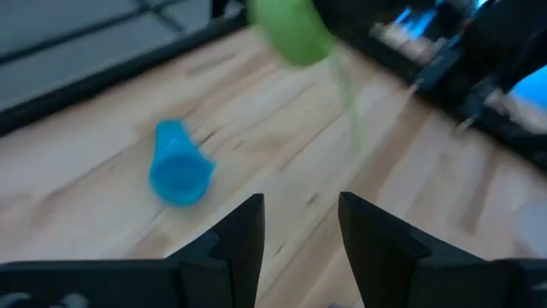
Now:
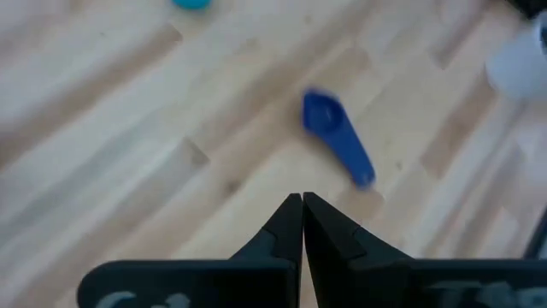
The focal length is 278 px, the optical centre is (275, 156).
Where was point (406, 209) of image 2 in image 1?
out of view
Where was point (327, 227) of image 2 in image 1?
on the gripper
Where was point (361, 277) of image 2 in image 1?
on the gripper
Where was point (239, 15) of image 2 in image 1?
hidden
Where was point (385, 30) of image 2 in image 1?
[416, 201]
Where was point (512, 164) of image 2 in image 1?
out of view
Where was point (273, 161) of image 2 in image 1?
out of view
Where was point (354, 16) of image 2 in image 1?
[379, 189]
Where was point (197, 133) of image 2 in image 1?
out of view
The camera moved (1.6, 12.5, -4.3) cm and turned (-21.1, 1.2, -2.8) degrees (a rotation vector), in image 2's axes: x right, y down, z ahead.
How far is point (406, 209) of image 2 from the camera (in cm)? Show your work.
In image 1: out of view, so can't triangulate
Depth by eye ≈ 34.3 cm
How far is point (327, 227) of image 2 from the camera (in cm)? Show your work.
In image 1: it moves with the camera, so can't triangulate
Depth by eye ≈ 7.5 cm
